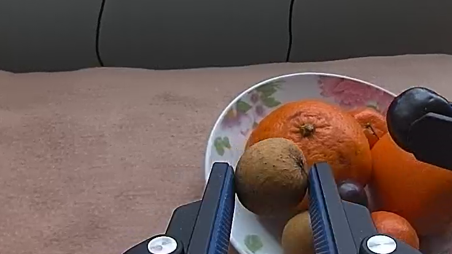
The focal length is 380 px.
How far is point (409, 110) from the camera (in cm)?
14.6
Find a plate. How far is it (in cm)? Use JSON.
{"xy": [256, 237], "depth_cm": 18.6}
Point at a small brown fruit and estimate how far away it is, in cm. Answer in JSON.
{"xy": [270, 173], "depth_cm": 11.1}
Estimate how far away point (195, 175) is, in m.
0.23
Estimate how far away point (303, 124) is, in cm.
20.4
